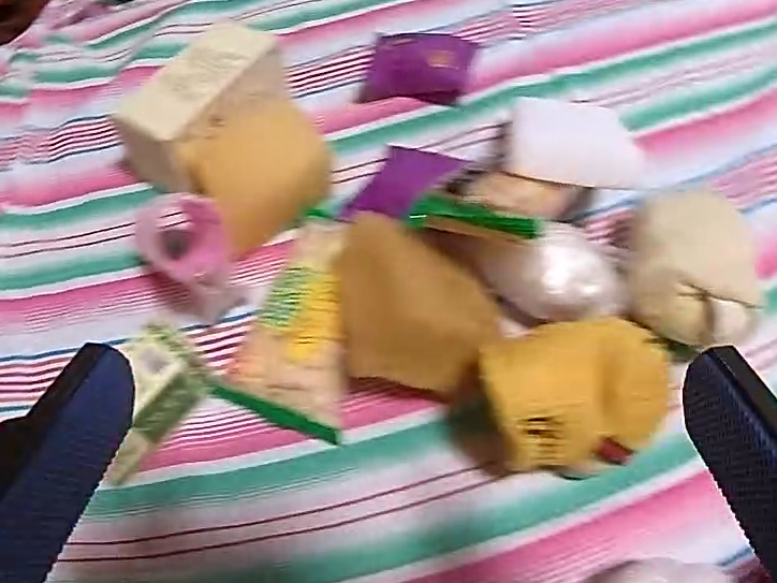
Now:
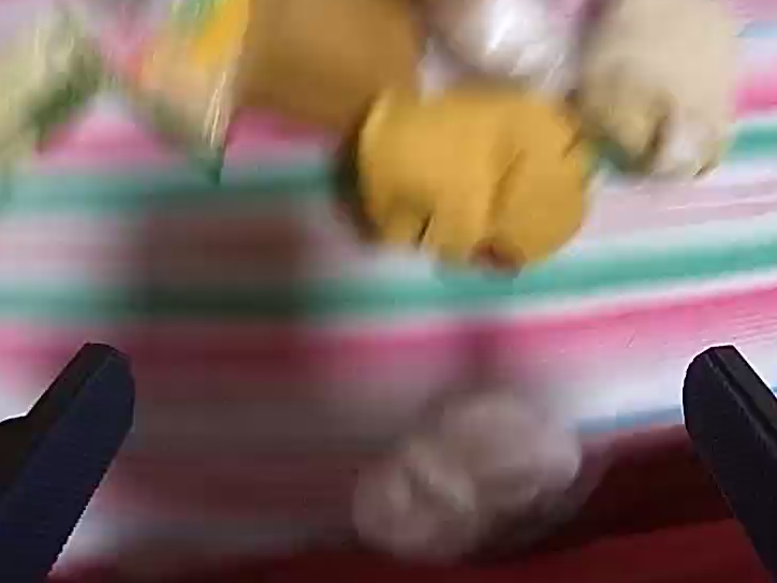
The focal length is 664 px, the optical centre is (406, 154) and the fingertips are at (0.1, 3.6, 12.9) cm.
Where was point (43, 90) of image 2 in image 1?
[149, 403]
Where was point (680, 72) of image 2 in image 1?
[710, 263]
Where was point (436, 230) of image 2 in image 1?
[561, 443]
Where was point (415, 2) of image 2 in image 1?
[477, 269]
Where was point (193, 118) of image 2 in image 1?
[309, 404]
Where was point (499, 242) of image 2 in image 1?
[610, 439]
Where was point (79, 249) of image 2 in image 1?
[222, 533]
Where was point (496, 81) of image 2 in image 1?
[563, 317]
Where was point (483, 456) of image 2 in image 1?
out of view
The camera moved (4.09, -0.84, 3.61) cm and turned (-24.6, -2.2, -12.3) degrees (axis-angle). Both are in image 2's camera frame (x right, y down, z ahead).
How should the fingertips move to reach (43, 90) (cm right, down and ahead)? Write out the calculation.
In image 1: (149, 403)
Lens distortion: too large to triangulate
Depth ≈ 22.5 cm
Right of the camera ≈ -13.9 cm
Down from the camera ≈ -2.4 cm
From the fingertips = (right, down, depth) − fingertips = (-13.9, -2.4, 22.5) − (0.1, 3.6, 12.9) = (-14.0, -6.0, 9.6) cm
If I closed now, would that point be between the fingertips? no
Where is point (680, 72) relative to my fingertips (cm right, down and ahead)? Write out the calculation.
In image 1: (710, 263)
Lens distortion: too large to triangulate
Depth ≈ 20.8 cm
Right of the camera ≈ 9.2 cm
Down from the camera ≈ -2.7 cm
From the fingertips = (right, down, depth) − fingertips = (9.2, -2.7, 20.8) − (0.1, 3.6, 12.9) = (9.1, -6.3, 7.9) cm
If I closed now, would that point be between the fingertips? no
